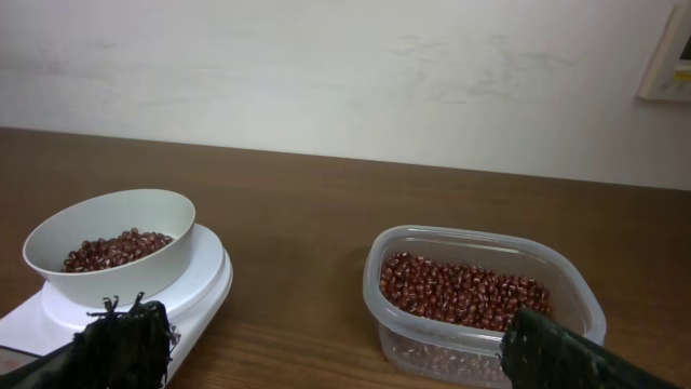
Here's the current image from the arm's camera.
the bowl at pixel 152,210 L/R: left
the scale at pixel 39,325 lateral side: left
